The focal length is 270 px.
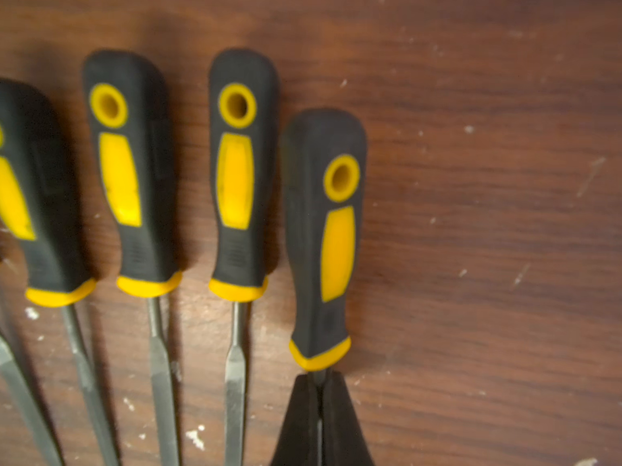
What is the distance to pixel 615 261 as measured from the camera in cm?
8.6

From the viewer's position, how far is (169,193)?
7.7 cm

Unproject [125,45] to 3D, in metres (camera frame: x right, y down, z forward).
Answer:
(-0.051, -0.048, 0.073)

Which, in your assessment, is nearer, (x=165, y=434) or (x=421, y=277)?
(x=421, y=277)

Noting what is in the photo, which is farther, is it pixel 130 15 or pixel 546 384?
pixel 546 384

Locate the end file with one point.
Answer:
(323,227)

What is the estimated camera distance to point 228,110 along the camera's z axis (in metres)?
0.063

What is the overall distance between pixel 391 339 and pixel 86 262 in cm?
10.8

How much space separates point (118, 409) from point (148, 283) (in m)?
0.069

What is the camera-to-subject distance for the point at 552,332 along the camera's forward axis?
0.094 meters

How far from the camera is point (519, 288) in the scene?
0.089 m

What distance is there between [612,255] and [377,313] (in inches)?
2.87

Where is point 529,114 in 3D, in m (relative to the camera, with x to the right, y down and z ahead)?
(0.059, -0.030, 0.075)

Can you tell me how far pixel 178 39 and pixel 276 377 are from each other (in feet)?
0.349

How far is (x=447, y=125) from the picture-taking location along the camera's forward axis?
0.077 metres

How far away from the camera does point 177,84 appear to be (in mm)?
75

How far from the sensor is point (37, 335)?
10.0cm

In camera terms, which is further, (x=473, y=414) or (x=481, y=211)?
(x=473, y=414)
